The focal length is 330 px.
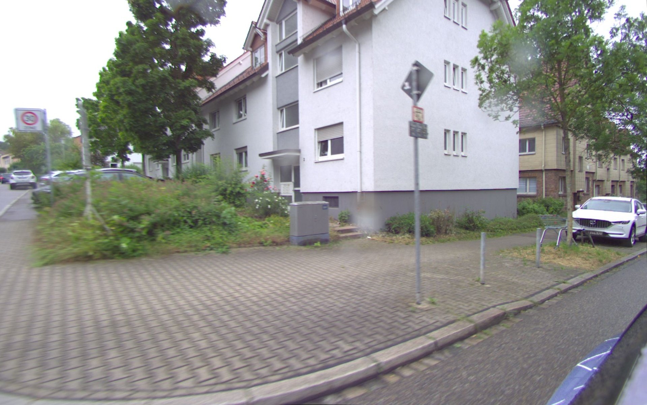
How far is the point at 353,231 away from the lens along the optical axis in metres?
10.7

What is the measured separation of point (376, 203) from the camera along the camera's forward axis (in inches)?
440

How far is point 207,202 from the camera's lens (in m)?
8.85

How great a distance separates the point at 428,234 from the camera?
11181 mm

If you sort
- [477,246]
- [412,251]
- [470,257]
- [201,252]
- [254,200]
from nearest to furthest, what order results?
[201,252] < [470,257] < [412,251] < [477,246] < [254,200]

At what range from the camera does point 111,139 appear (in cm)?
3020

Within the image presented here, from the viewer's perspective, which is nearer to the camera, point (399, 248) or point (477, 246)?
point (399, 248)

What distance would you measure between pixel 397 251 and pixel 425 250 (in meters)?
0.96

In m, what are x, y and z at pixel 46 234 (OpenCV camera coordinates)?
(-5.12, 0.65, 6.28)

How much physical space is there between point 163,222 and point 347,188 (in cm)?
629

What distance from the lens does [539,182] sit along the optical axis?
75.1 ft

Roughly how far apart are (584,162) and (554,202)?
7615 millimetres

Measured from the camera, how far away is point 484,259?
8.01m

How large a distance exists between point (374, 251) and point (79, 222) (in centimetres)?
643

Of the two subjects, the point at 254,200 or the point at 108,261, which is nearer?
the point at 108,261

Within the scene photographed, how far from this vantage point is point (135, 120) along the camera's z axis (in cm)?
1570

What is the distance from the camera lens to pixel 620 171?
32830mm

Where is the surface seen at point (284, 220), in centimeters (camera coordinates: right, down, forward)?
(-103, 61, 987)

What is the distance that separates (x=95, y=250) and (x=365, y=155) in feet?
26.2

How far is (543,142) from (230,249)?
76.1ft

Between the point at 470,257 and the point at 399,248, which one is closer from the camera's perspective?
the point at 470,257

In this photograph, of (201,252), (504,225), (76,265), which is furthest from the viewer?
(504,225)

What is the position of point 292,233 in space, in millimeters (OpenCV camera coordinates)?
(-711, 872, 8800)
